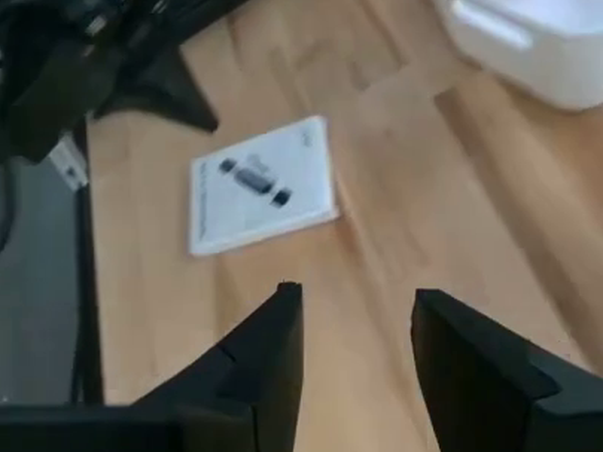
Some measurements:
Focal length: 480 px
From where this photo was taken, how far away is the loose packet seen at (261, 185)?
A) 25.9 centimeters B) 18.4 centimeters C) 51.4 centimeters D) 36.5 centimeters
D
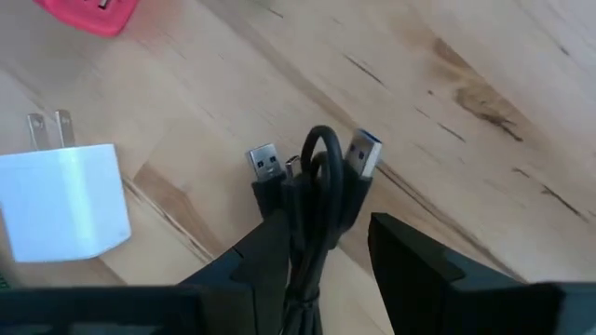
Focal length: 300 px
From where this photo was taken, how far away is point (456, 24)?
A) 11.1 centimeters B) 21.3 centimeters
A
